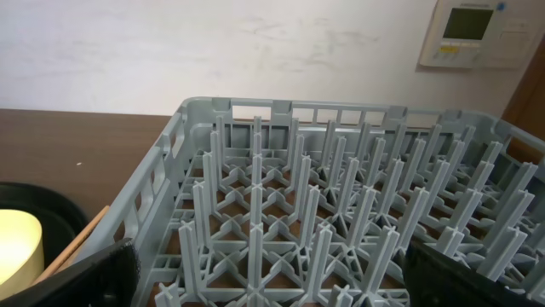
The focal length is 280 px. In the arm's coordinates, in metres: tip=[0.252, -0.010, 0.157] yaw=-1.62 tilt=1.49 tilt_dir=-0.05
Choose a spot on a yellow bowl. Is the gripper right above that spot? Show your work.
Yellow bowl: at (21, 251)
Spot straight below the gripper: below the image
Offset right in the image ≈ -0.210 m
Offset up in the image ≈ 0.099 m
Image right, in the arm's axes = (cos(yaw), sin(yaw)) = (cos(-1.62), sin(-1.62)) = (-0.049, -0.999)
Image up, in the arm's axes = (-sin(yaw), cos(yaw)) = (0.999, -0.049)
Move = offset right × image right + offset up × image up = -0.210 × (-0.049, -0.999) + 0.099 × (0.999, -0.049) = (0.109, 0.205) m
Target = tip + move = (0.252, -0.010) + (0.109, 0.205) = (0.361, 0.195) m
Length of the move = √(0.109² + 0.205²) = 0.232 m
Lined up (within 0.02 m)? 0.232 ≥ 0.02, so no
